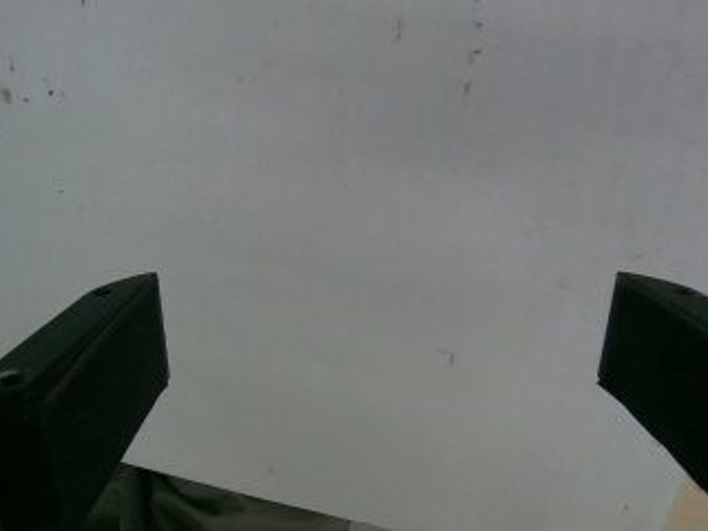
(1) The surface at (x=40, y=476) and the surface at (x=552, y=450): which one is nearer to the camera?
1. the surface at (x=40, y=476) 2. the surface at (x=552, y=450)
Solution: 1
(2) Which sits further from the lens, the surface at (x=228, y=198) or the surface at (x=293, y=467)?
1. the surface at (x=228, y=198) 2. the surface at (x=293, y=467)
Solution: 2
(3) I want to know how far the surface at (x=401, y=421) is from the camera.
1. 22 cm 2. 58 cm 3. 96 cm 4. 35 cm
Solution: 1
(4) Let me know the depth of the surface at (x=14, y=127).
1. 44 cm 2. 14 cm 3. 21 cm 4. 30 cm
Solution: 3
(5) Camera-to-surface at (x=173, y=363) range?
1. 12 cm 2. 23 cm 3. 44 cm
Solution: 2
